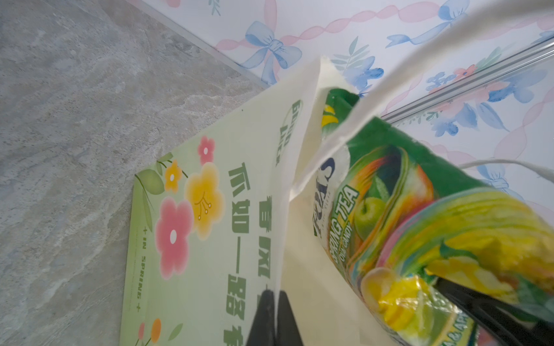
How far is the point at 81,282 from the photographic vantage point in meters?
0.223

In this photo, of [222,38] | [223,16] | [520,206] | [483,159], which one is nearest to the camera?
[520,206]

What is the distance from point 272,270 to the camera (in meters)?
0.094

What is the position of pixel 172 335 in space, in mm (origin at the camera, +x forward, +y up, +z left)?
(166, -117, 81)

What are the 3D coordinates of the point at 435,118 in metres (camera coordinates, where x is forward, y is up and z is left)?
(0.718, 0.165, -0.520)

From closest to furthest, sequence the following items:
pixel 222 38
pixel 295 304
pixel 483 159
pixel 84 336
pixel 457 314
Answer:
pixel 457 314, pixel 295 304, pixel 84 336, pixel 222 38, pixel 483 159

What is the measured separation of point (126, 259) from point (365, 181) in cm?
27.9

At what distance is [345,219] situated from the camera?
4.89 inches

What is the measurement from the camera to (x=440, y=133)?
700 mm

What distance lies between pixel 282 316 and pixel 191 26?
20.12 inches

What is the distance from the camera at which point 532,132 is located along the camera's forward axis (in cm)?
56.4

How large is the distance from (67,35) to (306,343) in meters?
0.419

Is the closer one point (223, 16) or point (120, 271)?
point (120, 271)

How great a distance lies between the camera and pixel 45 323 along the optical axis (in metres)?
0.199

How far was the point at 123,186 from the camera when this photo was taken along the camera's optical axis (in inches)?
10.79

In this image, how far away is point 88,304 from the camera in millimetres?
222

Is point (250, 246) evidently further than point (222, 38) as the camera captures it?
No

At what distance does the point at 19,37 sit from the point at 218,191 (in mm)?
297

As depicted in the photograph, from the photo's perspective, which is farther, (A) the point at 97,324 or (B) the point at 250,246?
(A) the point at 97,324

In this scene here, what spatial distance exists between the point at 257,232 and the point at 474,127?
0.808 metres

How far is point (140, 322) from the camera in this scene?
0.681 feet

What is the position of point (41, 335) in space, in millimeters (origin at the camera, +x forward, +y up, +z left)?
(195, -138, 214)

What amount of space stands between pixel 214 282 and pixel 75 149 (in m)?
0.237
